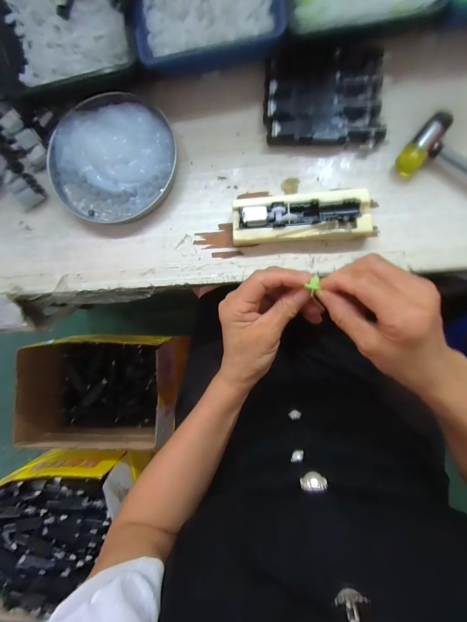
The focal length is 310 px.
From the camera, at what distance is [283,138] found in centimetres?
32.6

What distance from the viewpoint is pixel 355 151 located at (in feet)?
1.080

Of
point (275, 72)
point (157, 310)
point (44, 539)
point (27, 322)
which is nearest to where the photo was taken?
point (275, 72)

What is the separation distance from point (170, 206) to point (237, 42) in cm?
17.1

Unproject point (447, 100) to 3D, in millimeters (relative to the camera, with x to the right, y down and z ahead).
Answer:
(222, -218, 316)

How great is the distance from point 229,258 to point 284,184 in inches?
3.97

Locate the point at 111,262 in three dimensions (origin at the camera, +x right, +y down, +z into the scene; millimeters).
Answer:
(-139, -55, 347)

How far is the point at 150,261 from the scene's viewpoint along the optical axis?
343 mm

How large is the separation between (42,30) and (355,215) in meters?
0.384

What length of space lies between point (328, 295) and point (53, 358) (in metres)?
0.707

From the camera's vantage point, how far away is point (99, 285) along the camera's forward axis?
348mm

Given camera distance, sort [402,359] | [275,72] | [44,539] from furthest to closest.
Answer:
[44,539], [275,72], [402,359]

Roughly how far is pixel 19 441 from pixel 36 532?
0.180 m

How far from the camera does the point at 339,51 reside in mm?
316

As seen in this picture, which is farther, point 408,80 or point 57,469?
point 57,469

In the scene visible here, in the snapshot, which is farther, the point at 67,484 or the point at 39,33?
the point at 67,484

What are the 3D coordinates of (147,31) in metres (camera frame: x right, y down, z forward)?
(-0.086, -0.279, 0.304)

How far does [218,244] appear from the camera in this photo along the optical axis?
33.8 centimetres

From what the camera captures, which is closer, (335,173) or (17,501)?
(335,173)

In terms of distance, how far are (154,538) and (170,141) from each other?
0.394 m

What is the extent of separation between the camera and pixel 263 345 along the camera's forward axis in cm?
24.8

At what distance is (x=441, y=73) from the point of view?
322 millimetres

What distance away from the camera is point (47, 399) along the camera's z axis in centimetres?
71.5
